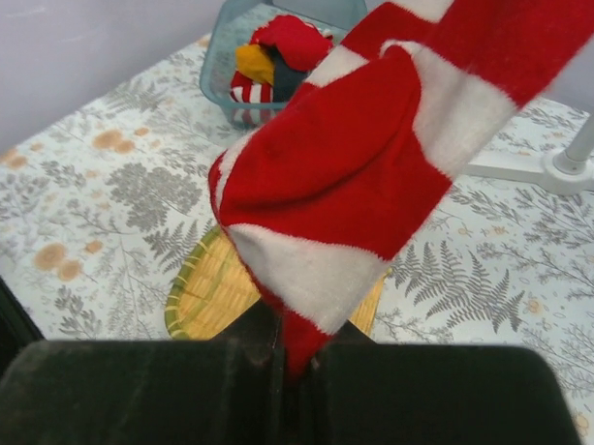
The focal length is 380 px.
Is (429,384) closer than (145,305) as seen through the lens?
Yes

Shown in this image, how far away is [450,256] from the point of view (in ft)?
1.398

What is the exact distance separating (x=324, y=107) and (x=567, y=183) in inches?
18.98

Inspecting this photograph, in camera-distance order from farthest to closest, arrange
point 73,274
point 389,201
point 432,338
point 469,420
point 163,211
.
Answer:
1. point 163,211
2. point 73,274
3. point 432,338
4. point 389,201
5. point 469,420

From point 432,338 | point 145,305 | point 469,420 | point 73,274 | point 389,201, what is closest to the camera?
point 469,420

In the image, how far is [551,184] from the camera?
1.508 ft

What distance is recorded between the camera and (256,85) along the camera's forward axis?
1.859 ft

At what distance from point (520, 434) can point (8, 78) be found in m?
0.787

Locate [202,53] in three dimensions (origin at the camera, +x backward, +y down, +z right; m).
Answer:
(-0.742, -0.329, -0.185)

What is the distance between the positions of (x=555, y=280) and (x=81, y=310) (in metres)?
0.520

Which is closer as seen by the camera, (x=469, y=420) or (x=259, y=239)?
(x=469, y=420)

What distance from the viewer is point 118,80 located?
72.9 cm

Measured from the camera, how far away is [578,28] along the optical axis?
6.6cm

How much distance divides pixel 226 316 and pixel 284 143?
33.8 cm

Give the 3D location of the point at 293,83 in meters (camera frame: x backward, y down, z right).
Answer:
(-0.522, -0.190, -0.005)

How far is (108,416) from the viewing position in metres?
0.031

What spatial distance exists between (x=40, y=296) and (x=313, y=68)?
450 mm

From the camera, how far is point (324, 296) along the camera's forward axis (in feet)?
0.264

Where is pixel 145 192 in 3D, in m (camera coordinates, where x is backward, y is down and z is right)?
(-0.528, -0.042, -0.210)

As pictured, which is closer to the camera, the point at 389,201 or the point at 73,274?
the point at 389,201

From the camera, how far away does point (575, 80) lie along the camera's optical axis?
0.552m

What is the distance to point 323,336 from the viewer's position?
0.080 metres

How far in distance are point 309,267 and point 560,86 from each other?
66.0 cm
